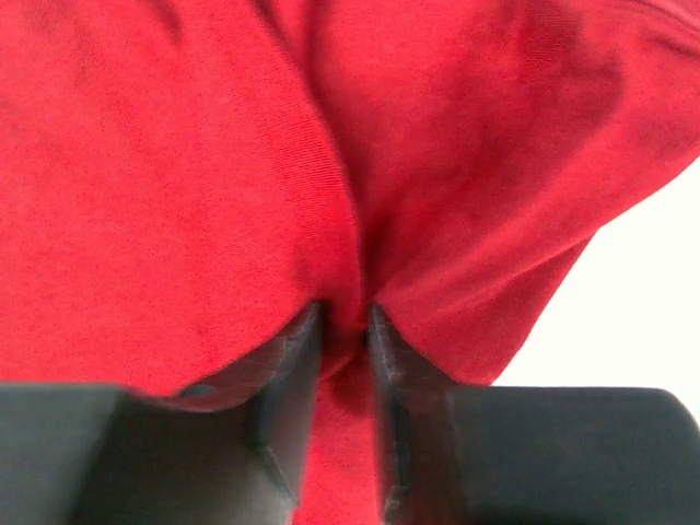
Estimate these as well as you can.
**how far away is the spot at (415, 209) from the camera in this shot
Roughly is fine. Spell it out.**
Fifteen centimetres.

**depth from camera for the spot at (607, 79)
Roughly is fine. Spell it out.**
Thirteen centimetres.

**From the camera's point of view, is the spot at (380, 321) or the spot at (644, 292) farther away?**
The spot at (644, 292).

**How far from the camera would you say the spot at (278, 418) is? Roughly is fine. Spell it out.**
Nine centimetres.

